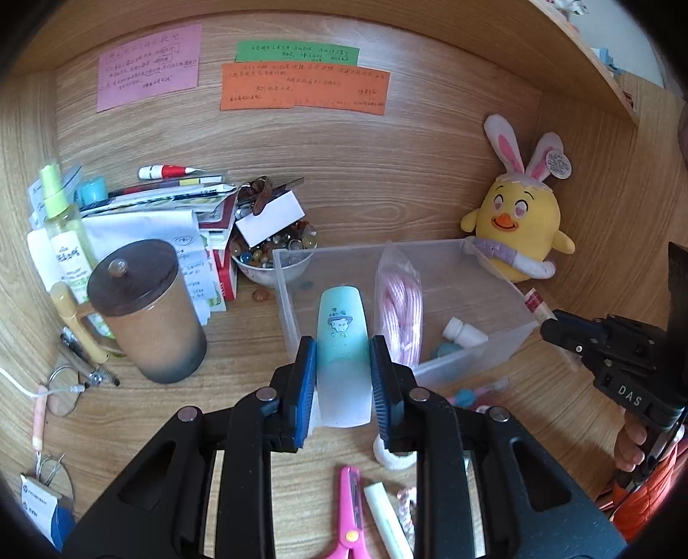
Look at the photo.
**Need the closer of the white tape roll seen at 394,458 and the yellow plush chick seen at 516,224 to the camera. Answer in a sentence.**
In this photo, of the white tape roll seen at 394,458 and the yellow plush chick seen at 516,224, the one closer to the camera is the white tape roll.

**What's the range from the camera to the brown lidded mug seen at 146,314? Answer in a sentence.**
The range from the camera to the brown lidded mug seen at 146,314 is 15.2 centimetres.

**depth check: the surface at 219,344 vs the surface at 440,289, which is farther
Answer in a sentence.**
In terms of distance to the camera, between the surface at 219,344 and the surface at 440,289 the larger belongs to the surface at 440,289.

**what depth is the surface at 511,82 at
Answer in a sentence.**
The range from the camera to the surface at 511,82 is 28.7 centimetres.

